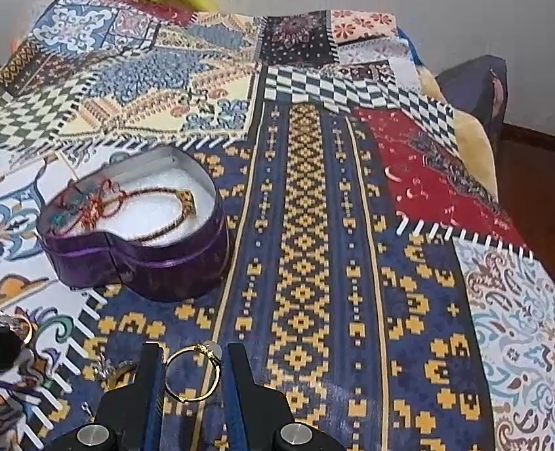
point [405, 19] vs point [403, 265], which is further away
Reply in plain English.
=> Point [405, 19].
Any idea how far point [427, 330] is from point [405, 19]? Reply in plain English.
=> About 57.5 in.
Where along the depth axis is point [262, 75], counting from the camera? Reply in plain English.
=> It's 15.2 in away.
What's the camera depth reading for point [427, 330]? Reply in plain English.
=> 6.8 in from the camera.
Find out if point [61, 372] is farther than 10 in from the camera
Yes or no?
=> no
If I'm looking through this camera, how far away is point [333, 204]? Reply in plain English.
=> Around 9.5 in.
